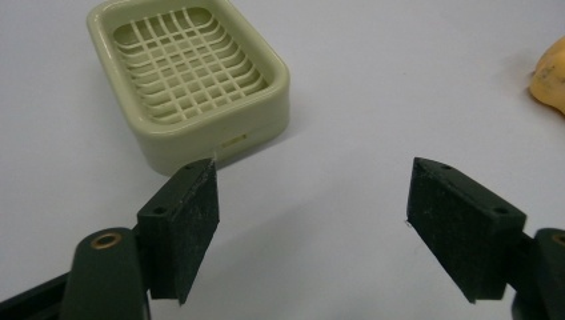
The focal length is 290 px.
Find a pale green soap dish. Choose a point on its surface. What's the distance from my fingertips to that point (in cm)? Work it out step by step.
Where the fingertips would meet: at (307, 179), depth ~ 11.4 cm
Pale green soap dish: at (196, 72), depth ~ 17.3 cm
Ahead = object depth - fingertip depth = 17.3 - 11.4 = 5.9 cm
Right of the fingertips ~ -6.1 cm
Down from the fingertips ~ -6.0 cm
Distance = sqrt(ahead**2 + right**2 + down**2) = sqrt(5.9**2 + (-6.1)**2 + (-6.0)**2) = 10.4 cm
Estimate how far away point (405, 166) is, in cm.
16.3
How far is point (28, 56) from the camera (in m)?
0.195
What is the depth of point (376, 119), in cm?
18.1
